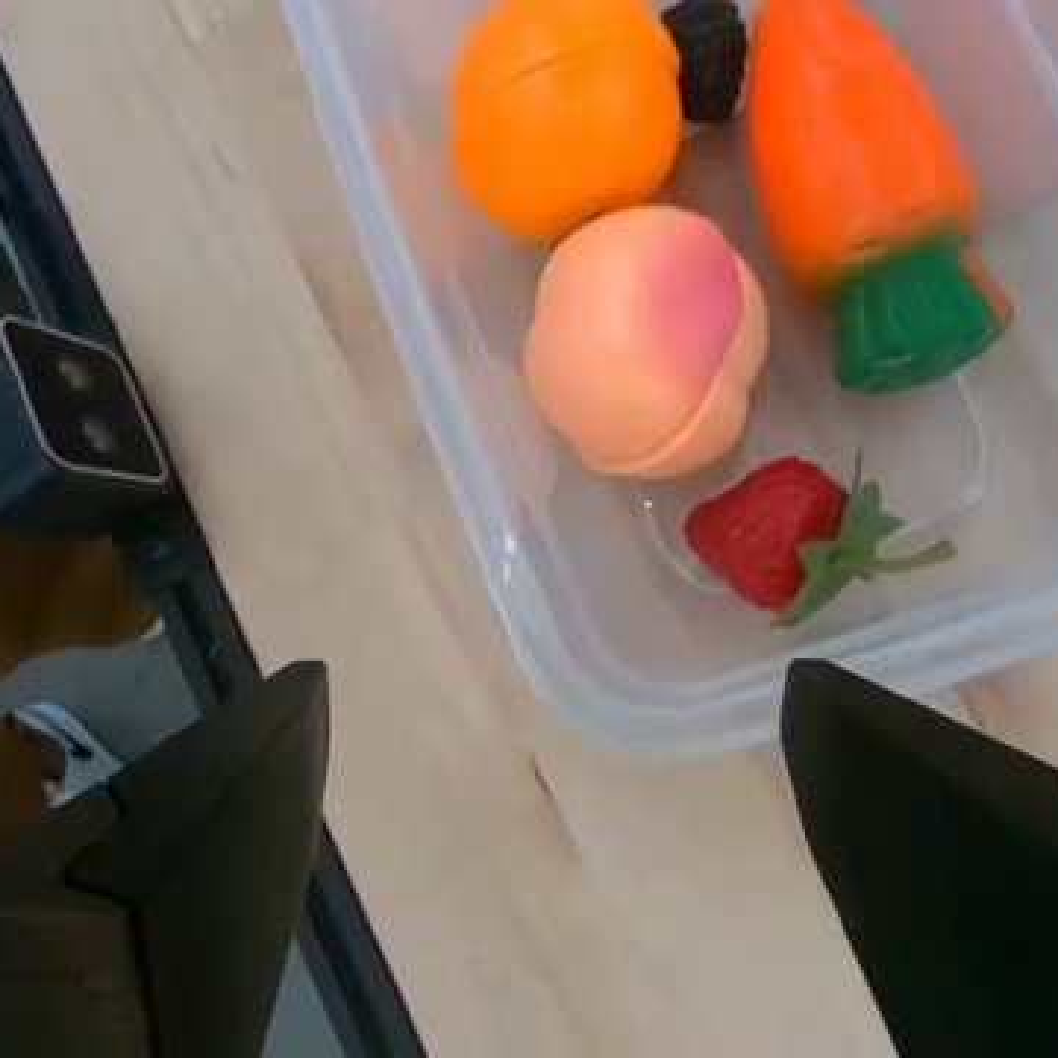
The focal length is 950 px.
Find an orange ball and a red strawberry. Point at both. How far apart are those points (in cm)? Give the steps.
Orange ball: at (562, 86), depth ≈ 19.4 cm
Red strawberry: at (777, 512), depth ≈ 19.8 cm
Offset in the image plane ≈ 9.8 cm
Depth offset = 19.8 − 19.4 = 0.4 cm
Total distance = √(offset in the image plane² + depth offset²) = √(9.8² + 0.4²) = 9.8 cm
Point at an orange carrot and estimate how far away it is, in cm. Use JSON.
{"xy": [862, 174], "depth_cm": 19.0}
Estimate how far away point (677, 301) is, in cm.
18.9
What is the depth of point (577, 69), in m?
0.194
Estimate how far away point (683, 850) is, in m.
0.221
